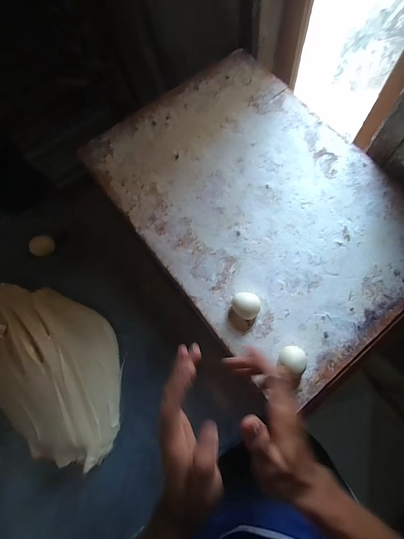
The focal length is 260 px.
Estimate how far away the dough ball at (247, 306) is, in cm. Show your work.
Opposite edges: (230, 306), (261, 306)
True size ≈ 4.7 cm
Apparent size = 261 − 230 = 31 px
Distance from the camera = focal length × true size / apparent size = 260 × 4.7 / 31 = 39.4 cm
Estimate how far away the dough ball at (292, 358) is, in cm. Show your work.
Opposite edges: (277, 360), (307, 360)
True size ≈ 4.3 cm
Apparent size = 307 − 277 = 30 px
Distance from the camera = focal length × true size / apparent size = 260 × 4.3 / 30 = 37.3 cm
